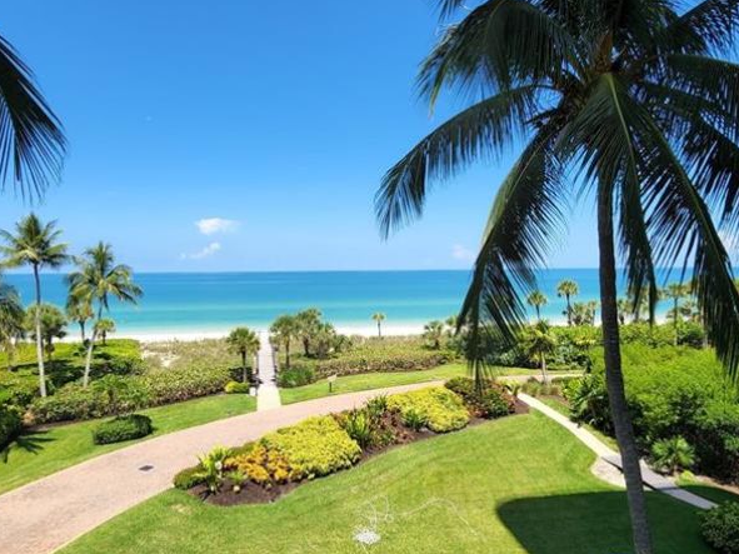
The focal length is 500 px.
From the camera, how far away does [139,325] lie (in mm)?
69402

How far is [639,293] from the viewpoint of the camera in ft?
12.3

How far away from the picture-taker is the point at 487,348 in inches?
175

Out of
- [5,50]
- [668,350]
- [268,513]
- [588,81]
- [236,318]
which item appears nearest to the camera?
[5,50]

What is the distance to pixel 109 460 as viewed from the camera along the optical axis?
14.9m

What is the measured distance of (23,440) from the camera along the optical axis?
16.8 meters

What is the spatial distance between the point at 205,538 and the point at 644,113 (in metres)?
10.8

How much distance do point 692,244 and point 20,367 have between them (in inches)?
1470

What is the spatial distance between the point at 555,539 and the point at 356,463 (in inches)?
225

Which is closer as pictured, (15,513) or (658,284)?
(658,284)

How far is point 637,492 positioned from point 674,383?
399 inches

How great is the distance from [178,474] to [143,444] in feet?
13.9

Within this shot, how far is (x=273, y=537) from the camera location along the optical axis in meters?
10.4

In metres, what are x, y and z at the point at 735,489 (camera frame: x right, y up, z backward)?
(9.53, -5.53, -13.00)

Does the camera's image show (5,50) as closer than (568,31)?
Yes

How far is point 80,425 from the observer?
61.2 ft

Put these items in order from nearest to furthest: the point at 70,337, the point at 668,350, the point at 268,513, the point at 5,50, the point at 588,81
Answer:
1. the point at 5,50
2. the point at 588,81
3. the point at 268,513
4. the point at 668,350
5. the point at 70,337

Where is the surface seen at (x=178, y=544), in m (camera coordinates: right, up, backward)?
(-3.86, -5.40, -10.05)

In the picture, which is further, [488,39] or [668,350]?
[668,350]

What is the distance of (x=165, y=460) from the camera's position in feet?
48.4

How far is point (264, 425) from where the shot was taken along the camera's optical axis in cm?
1790

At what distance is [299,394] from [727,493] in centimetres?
1600

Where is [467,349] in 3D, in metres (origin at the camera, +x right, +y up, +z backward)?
(0.88, -0.66, -4.51)
